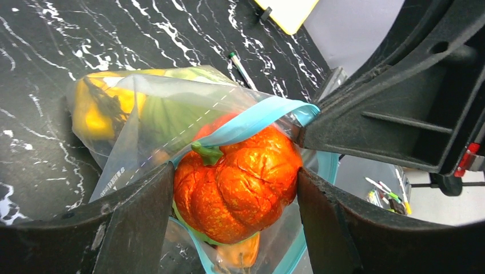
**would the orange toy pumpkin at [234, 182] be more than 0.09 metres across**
no

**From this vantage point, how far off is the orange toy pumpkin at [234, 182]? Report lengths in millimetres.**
approx. 123 millimetres

